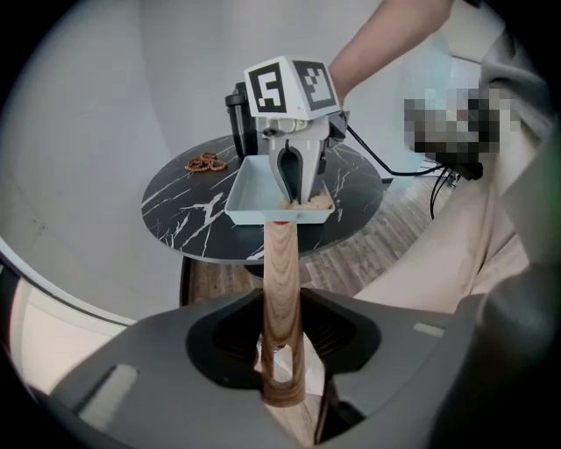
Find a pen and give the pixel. Not visible.
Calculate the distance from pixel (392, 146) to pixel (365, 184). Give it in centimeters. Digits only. 152.1
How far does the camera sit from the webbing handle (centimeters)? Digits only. Not found.
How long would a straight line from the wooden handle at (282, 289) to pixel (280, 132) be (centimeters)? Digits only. 18.5
